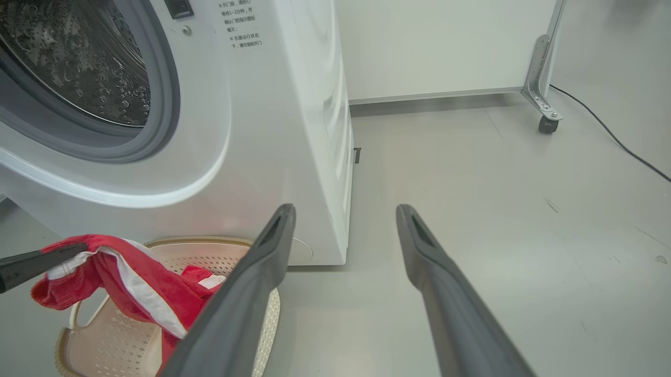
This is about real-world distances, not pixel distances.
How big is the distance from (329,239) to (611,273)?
0.489 meters

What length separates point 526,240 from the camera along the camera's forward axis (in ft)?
1.610

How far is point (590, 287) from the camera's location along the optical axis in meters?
0.406

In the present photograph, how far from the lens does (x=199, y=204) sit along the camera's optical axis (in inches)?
14.90

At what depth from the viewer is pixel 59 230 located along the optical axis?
0.475 m

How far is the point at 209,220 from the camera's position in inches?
15.93

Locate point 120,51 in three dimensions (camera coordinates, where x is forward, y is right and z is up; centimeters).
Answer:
(58.7, -51.5, 38.2)

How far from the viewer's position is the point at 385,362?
388 millimetres

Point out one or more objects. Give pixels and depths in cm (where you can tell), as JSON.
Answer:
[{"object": "dark cable", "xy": [635, 155]}, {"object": "caster", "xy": [548, 125], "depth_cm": 68.8}]

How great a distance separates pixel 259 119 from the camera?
27.7 cm

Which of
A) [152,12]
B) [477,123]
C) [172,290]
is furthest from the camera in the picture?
[477,123]

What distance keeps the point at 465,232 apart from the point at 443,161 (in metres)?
0.250

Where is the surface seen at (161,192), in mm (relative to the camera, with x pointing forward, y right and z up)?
(386, -264, 26)

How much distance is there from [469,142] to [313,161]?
0.613 metres

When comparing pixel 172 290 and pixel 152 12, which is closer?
pixel 152 12

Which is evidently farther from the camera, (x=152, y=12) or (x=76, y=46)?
(x=76, y=46)

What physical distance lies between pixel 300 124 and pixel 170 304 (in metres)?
0.273

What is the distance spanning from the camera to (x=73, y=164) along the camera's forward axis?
0.367m
